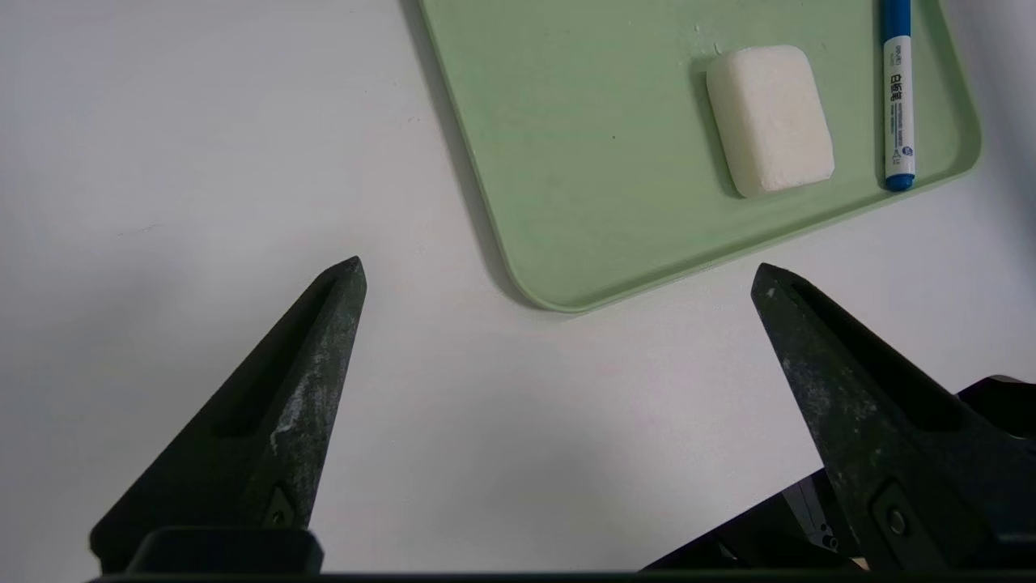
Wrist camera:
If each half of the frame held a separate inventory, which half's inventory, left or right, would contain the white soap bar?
right
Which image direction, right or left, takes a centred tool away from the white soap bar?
left
